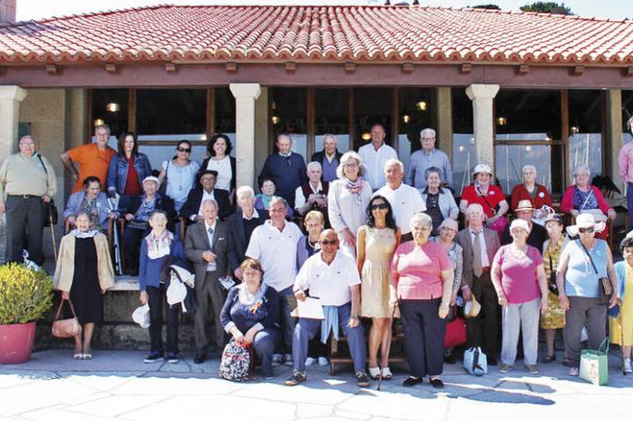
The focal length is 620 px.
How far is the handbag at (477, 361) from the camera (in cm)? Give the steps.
Edges: (475, 347), (475, 375)
Physical size ~ 26.8 cm
Size in the image = 375 - 347 = 28 px
Depth = focal length * physical size / size in the image = 620 * 26.8 / 28 = 593.4 cm
